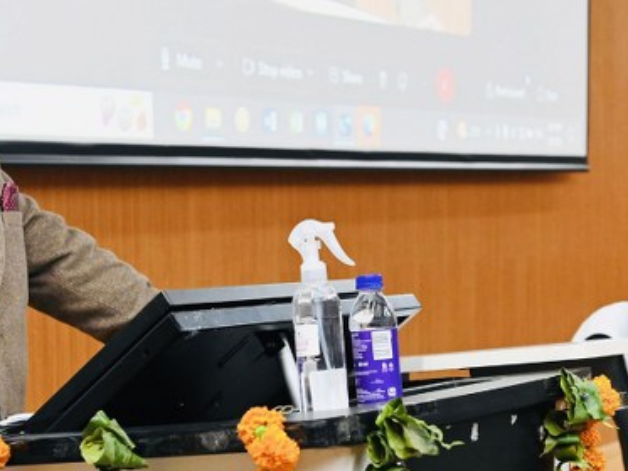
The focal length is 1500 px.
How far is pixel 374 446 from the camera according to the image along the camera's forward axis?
147 cm

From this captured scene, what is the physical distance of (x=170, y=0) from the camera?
4291mm

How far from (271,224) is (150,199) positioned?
61 centimetres

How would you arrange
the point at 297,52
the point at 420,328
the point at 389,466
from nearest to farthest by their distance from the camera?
the point at 389,466 < the point at 297,52 < the point at 420,328

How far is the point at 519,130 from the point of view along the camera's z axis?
6077mm

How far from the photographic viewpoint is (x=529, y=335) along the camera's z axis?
6.43 metres

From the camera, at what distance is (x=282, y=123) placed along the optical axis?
4716 millimetres

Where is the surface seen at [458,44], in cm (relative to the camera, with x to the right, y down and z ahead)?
(54, -72, 566)

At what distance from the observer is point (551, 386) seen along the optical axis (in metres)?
1.83

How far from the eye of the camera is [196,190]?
4.49m

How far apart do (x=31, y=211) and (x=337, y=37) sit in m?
2.77

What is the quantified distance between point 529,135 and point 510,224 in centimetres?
38

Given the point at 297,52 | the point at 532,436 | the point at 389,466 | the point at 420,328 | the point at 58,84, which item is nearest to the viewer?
the point at 389,466

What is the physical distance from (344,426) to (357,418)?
0.02 m

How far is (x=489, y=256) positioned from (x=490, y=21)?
946 mm

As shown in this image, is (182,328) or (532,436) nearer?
(182,328)

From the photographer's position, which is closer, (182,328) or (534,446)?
(182,328)

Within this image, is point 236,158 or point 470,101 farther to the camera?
point 470,101

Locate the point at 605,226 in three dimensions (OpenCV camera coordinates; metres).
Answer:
(1.38, -0.04, 7.07)

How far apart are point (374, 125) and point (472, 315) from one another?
1.15 m

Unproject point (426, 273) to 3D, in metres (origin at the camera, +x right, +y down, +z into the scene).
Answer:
(0.43, 0.14, 5.67)

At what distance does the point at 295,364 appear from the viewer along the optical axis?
5.39ft

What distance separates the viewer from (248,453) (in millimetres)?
1501
